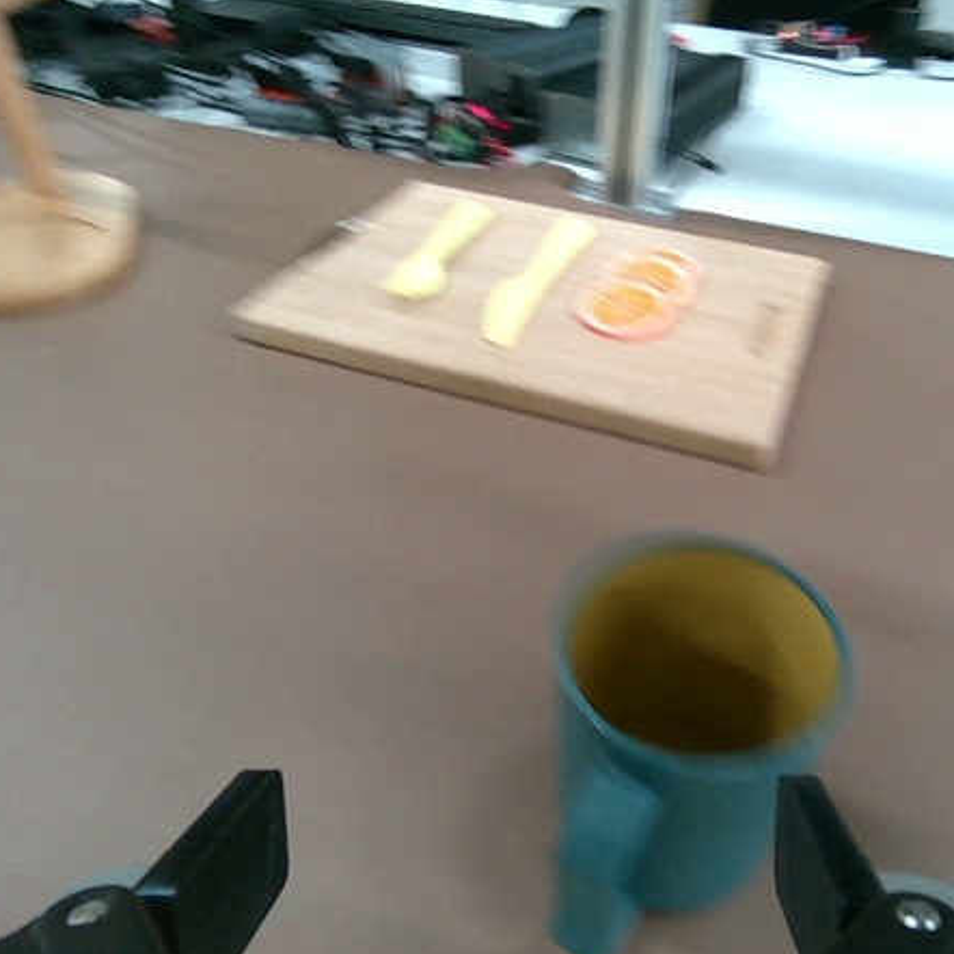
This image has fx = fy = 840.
the cup longest dimension:
118 mm
camera range to the cup:
230 mm
closer one (the handle seen at (611,814), the cutting board seen at (709,389)):
The handle
the cup physical width:
70 mm
